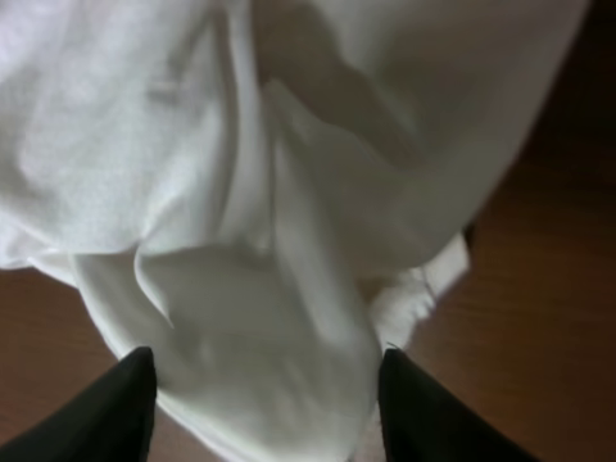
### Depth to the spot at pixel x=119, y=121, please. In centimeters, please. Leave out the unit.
14.1

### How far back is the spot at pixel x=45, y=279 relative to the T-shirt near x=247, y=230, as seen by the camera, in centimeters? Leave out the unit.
3.5

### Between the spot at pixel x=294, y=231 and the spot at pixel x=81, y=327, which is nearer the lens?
spot at pixel x=294, y=231

